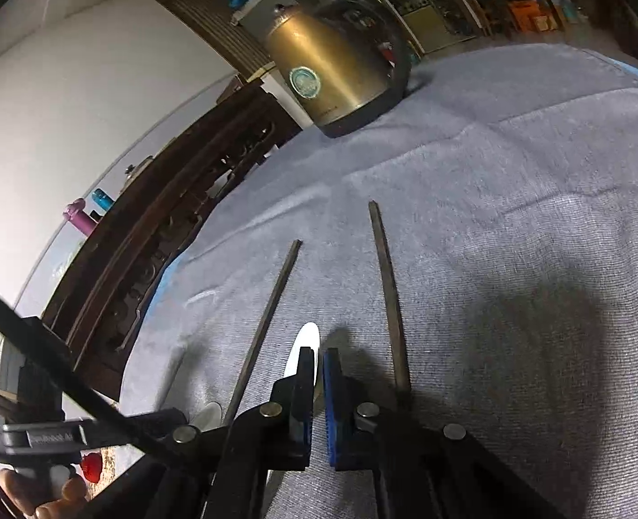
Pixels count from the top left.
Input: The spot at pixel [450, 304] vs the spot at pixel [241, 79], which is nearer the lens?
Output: The spot at pixel [450, 304] is in front.
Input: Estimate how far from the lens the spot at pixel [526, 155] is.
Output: I'd say 0.14 m.
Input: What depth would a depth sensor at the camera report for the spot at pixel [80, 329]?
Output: Its depth is about 0.38 m.
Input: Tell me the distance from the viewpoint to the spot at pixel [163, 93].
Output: It's 1.57 m away.
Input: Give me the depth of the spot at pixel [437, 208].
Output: It's about 0.17 m away.
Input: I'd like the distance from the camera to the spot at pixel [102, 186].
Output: 1.23 m, roughly.
